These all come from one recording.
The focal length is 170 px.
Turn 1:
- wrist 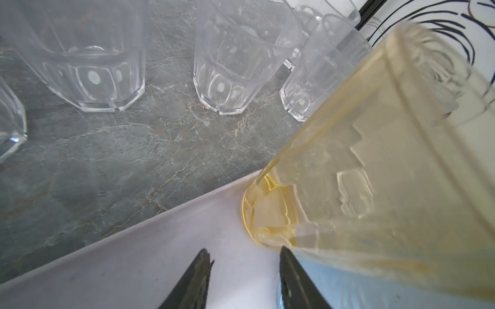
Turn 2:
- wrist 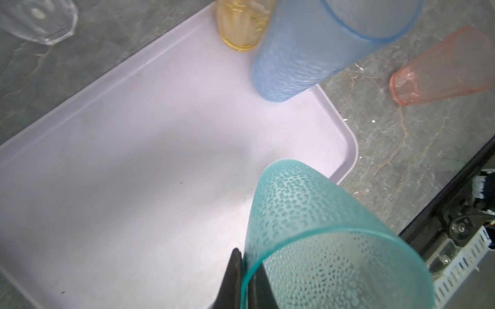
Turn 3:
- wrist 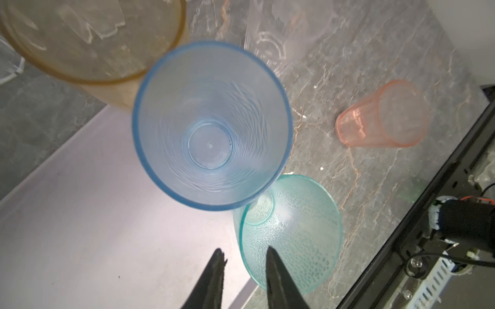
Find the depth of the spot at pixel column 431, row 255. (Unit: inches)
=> Around 10.5in
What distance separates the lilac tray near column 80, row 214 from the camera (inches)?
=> Around 7.7in
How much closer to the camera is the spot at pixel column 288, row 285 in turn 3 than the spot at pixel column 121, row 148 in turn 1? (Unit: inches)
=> 2.8in
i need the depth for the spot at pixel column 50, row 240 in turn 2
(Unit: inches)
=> Around 7.1in
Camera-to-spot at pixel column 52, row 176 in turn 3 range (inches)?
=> Around 7.5in
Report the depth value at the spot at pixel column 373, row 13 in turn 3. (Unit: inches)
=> Around 11.6in
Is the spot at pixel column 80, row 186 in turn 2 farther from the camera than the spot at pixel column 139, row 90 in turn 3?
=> Yep
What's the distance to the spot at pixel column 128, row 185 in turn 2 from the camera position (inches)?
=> Around 7.7in
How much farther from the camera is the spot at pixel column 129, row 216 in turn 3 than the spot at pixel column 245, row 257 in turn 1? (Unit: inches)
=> 2.4in
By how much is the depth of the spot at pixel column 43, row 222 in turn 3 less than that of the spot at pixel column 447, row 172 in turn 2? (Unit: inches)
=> 4.0in
